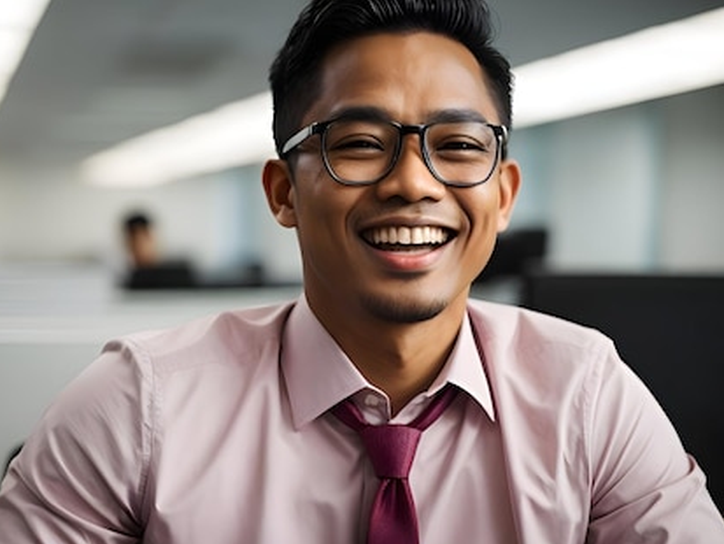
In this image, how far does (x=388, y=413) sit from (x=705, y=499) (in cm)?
33

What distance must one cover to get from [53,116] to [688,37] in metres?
6.65

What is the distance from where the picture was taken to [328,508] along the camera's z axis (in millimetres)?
1087

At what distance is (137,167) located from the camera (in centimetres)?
1358

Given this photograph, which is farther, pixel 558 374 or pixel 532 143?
pixel 532 143

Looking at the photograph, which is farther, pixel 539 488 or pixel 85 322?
pixel 85 322

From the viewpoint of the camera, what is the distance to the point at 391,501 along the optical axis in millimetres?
1070

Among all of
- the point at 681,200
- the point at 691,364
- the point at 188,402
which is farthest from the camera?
the point at 681,200

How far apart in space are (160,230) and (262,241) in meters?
1.34

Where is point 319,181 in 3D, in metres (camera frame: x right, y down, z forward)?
(-0.04, -0.09, 1.08)

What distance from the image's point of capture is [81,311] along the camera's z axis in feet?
8.09

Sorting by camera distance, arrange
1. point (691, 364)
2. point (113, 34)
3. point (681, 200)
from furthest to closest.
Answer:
point (681, 200) > point (113, 34) > point (691, 364)

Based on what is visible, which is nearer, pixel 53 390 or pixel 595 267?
pixel 53 390

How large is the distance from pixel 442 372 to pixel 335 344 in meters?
0.11

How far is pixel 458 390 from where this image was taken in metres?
1.16

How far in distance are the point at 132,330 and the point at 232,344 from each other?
0.58 meters

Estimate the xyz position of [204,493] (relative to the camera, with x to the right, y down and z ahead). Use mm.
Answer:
(-156, 219, 1070)

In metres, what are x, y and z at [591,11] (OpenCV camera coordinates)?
(1.43, -1.63, 7.01)

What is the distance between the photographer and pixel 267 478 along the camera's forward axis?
3.55ft

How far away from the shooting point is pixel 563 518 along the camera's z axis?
3.63ft

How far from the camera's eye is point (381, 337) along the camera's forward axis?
3.66ft

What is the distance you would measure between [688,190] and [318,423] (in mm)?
8615

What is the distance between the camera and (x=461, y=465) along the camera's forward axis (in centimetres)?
113
